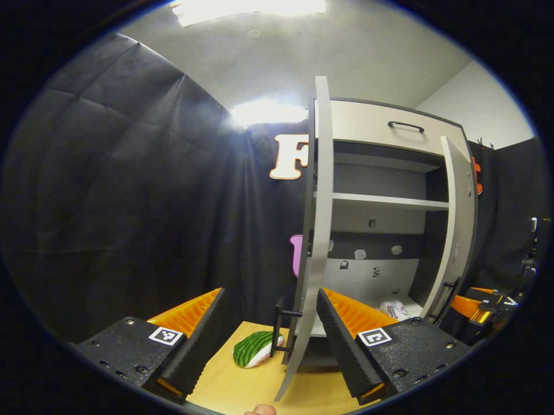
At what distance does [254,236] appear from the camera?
994 millimetres

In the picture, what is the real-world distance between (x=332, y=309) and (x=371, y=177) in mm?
638

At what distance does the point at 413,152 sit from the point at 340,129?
0.224 meters

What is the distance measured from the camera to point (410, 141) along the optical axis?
0.375 meters

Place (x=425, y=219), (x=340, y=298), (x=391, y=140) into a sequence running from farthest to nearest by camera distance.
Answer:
(x=425, y=219)
(x=391, y=140)
(x=340, y=298)

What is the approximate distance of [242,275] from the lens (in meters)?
1.007

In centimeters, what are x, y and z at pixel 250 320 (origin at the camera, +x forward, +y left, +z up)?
(100.4, 17.1, -85.4)

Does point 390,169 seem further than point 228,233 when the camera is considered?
No

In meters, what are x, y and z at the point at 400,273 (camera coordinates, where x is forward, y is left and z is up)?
(0.587, -0.508, -0.305)

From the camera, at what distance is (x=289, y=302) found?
0.945 metres

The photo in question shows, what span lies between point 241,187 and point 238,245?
369mm

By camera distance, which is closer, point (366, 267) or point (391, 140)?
point (391, 140)

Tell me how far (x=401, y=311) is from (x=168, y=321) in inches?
26.05

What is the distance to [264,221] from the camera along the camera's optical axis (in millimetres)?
984

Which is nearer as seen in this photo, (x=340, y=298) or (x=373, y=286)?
(x=340, y=298)

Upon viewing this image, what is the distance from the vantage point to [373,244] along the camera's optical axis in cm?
61.7

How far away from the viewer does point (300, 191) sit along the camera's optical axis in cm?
94.0

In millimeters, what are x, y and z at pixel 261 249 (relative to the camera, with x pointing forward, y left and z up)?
(984, 87, -260)

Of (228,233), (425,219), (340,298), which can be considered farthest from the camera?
(228,233)

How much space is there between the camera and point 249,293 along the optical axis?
3.290 feet

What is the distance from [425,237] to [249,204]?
0.890 meters

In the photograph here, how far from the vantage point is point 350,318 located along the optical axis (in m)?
0.091

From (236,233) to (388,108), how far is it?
3.077 feet
